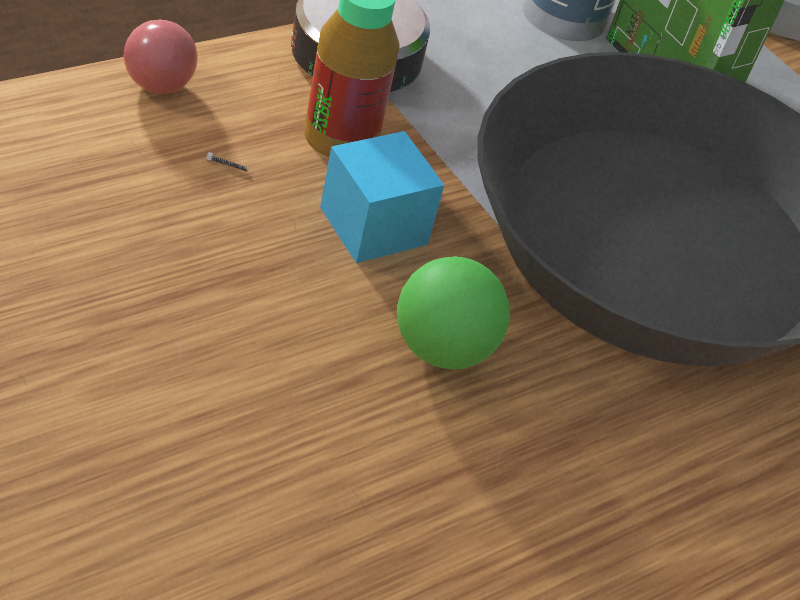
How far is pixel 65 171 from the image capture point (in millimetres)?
695

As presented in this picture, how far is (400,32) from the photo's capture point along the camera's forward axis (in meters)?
0.779

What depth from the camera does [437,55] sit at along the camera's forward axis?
0.829 metres

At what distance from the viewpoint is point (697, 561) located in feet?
1.958

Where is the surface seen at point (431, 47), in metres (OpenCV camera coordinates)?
(0.021, -0.167, 0.834)

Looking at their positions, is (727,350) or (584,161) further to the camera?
(584,161)

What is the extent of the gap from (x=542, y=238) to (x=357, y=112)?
0.418 ft

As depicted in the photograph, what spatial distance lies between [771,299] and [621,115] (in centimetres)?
15.8

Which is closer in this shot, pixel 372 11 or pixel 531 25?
pixel 372 11

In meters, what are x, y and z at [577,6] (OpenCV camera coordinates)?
(0.119, -0.197, 0.848)

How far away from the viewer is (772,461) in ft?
2.122

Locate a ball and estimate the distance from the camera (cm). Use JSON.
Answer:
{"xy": [453, 313], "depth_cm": 60.9}

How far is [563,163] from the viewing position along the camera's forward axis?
77.1 centimetres

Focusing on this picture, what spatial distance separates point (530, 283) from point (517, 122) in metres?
0.112

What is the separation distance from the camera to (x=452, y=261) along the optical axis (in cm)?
62.5

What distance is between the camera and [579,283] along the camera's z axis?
0.703 meters

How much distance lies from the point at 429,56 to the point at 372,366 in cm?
27.0

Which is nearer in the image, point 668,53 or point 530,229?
point 530,229
